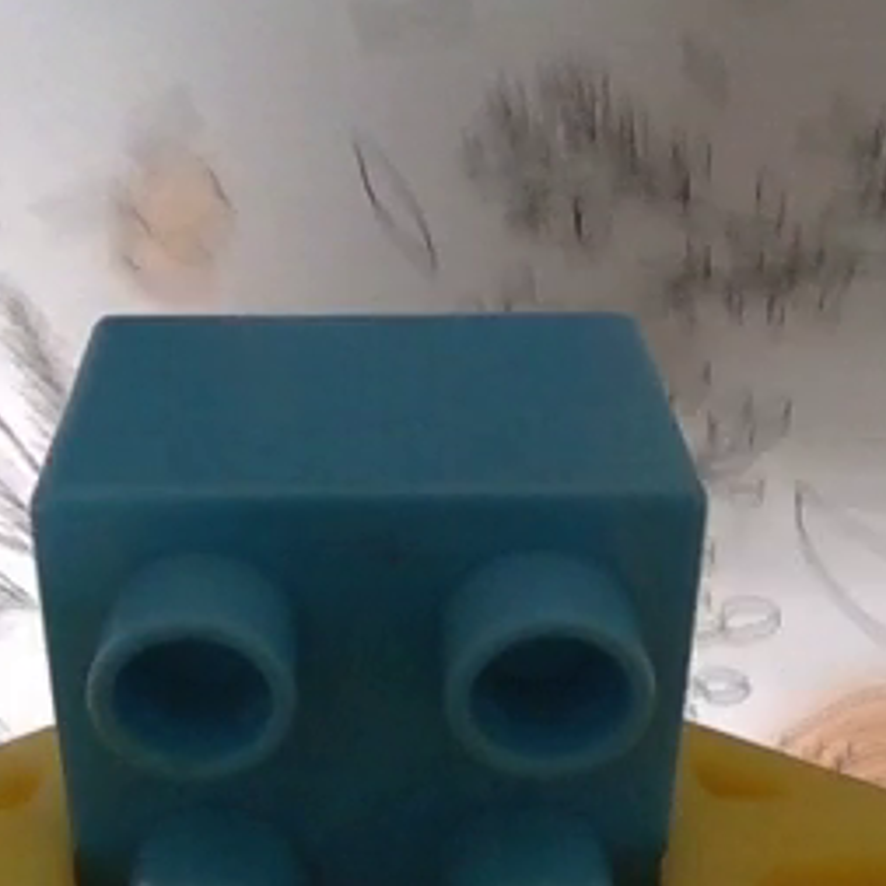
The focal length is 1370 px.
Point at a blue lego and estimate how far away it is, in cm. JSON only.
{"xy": [369, 569], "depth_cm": 6.6}
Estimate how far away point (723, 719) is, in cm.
15.0
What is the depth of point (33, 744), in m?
0.087
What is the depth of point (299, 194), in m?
0.137
